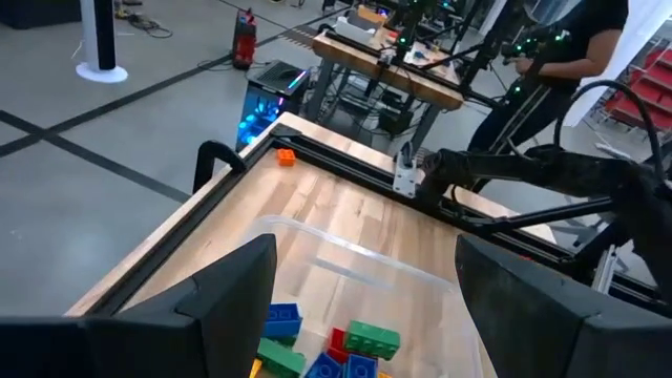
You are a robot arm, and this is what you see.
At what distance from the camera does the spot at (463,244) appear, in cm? 10 cm
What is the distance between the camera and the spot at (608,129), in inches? 201 in
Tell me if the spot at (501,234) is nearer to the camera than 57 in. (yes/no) yes
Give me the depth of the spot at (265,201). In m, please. 0.60 m
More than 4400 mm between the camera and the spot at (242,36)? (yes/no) no
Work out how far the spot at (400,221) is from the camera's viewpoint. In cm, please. 69 cm
